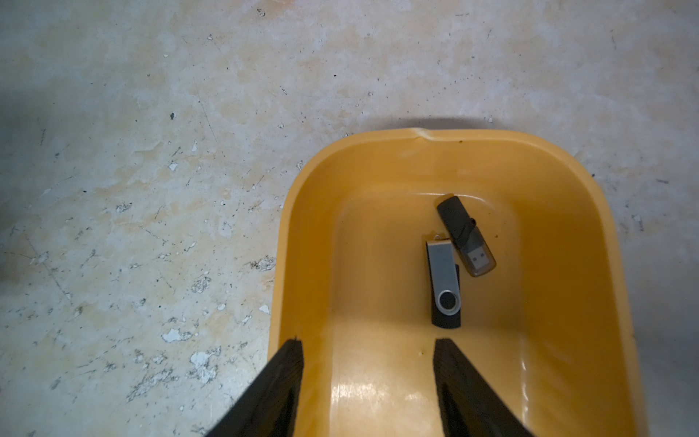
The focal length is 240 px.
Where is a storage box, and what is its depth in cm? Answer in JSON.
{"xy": [567, 272], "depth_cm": 13.6}
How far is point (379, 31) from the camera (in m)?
0.218
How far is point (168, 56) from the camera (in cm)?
23.2
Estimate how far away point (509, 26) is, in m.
0.209
